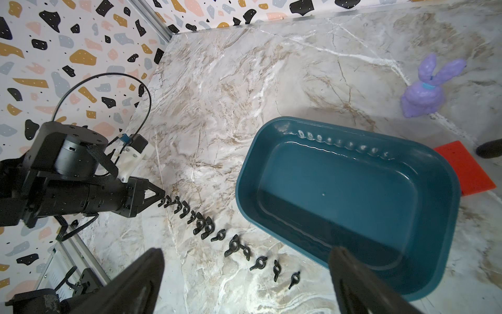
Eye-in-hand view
Measured from the fingertips, the purple rabbit at (422, 99) is 291 mm away.
